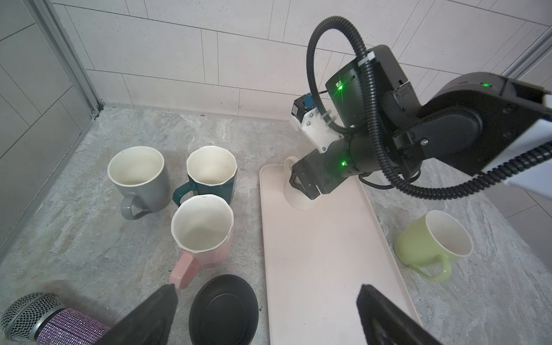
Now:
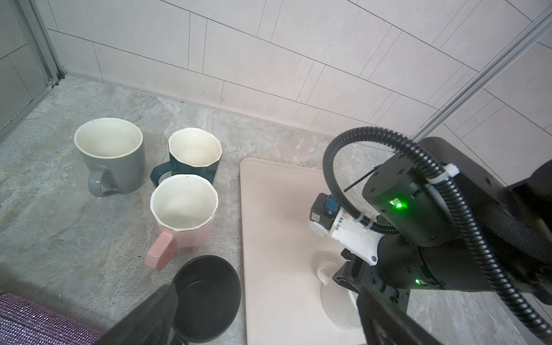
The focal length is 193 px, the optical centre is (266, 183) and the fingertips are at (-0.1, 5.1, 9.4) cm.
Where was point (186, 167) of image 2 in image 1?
[204, 186]
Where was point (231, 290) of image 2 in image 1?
[251, 305]
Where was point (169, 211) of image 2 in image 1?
[189, 232]
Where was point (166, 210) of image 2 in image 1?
[186, 231]
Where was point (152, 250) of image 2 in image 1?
[175, 272]
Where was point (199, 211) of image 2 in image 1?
[217, 229]
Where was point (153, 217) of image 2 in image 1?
[176, 239]
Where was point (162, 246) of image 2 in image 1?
[183, 267]
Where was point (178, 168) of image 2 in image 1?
[197, 187]
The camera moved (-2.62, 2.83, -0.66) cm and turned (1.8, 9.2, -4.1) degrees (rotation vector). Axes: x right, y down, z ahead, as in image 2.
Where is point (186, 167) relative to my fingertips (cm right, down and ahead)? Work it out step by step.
In image 1: (204, 186)
Lens distortion: small, but non-square pixels can throw off triangulation
Depth by eye ≈ 29.0 cm
Right of the camera = (x - centre x) · depth / focal length = (186 - 266) · 29.0 / 193 = -12.0 cm
Down from the camera = (y - centre y) · depth / focal length = (167 - 183) · 29.0 / 193 = -2.4 cm
From the fingertips = (right, down, depth) - fingertips = (-12.0, -2.4, 29.0) - (-0.1, 5.1, 9.4) = (-11.9, -7.5, 19.6) cm
Would the fingertips close on that exact spot? no
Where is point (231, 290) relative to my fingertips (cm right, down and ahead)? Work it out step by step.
In image 1: (251, 305)
Lens distortion: small
With the camera's turn undone = (251, 305) rotated by (-1.8, -9.2, 4.1) degrees = (209, 315)
Disparity in y = 315 - 290 = 25 px
Pixels from centre = 315 - 183 = 132 px
Depth = (focal length · move down - pixels from centre · move ahead) / disparity = (193 · 2.83 - 132 · (-0.66)) / 25 = (546.19 - (-87.12)) / 25 = 633.31 / 25 = 25.3 cm
Right of the camera ≈ -4.6 cm
Down from the camera ≈ 13.1 cm
From the fingertips = (right, down, depth) - fingertips = (-4.6, 13.1, 25.3) - (-0.1, 5.1, 9.4) = (-4.5, 8.0, 15.9) cm
Would the fingertips close on that exact spot? no
